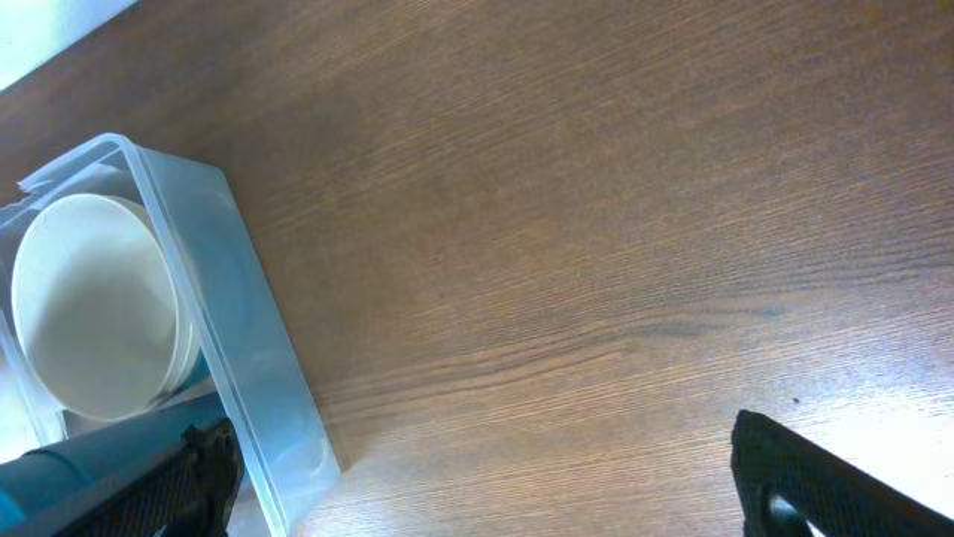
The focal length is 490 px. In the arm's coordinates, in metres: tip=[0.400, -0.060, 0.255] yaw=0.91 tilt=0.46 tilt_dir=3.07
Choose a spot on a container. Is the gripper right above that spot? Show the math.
Container: at (114, 169)
Spot straight below the gripper: (572, 299)
Offset right in the picture ≈ -0.321 m
Offset up in the picture ≈ 0.091 m
Picture right, in the arm's axes = (cos(yaw), sin(yaw)) = (cos(0.91), sin(0.91)) = (0.614, 0.790)
Picture up, in the arm's axes = (-sin(yaw), cos(yaw)) = (-0.790, 0.614)
Move = offset right × picture right + offset up × picture up = -0.321 × (0.614, 0.790) + 0.091 × (-0.790, 0.614) = (-0.269, -0.198) m
New position = tip + move = (0.400, -0.060) + (-0.269, -0.198) = (0.131, -0.258) m
Distance to move = √((-0.269)² + (-0.198)²) = 0.334 m
Lined up (within 0.02 m)? 0.334 ≥ 0.02, so no
